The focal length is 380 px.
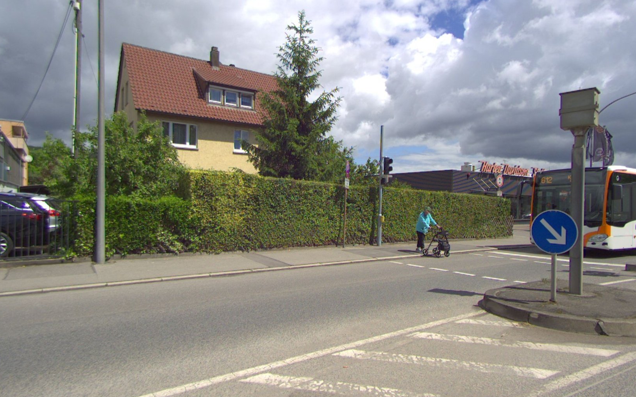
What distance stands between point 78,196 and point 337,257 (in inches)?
256

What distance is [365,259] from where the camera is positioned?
35.4ft

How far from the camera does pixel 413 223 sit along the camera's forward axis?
12784mm

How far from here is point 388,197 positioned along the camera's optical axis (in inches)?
582

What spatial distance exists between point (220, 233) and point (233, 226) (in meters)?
0.41

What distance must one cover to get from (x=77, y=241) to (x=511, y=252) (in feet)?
41.3

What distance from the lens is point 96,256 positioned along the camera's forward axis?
8.59m

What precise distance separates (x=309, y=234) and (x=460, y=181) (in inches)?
897

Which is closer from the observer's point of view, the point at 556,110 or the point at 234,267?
the point at 556,110

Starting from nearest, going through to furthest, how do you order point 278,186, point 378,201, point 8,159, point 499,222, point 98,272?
1. point 98,272
2. point 278,186
3. point 378,201
4. point 499,222
5. point 8,159

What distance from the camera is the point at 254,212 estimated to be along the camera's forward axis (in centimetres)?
1119

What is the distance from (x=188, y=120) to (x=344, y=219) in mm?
14002

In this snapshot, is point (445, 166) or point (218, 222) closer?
point (218, 222)

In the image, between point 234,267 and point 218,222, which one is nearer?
point 234,267

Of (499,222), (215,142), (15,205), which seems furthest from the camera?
(215,142)

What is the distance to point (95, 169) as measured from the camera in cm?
866

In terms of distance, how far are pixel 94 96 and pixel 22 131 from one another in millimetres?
55364

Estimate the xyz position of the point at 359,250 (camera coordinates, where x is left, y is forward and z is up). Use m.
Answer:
(-1.29, 12.09, -1.56)

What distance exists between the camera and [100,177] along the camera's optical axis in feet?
30.2

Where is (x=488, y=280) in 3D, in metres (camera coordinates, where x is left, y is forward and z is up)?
(-3.38, 7.79, -1.57)

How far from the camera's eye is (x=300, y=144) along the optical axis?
15.4 meters

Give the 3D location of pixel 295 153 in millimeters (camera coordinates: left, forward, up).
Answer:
(939, 16013, 1803)

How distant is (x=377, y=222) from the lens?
14.1 metres
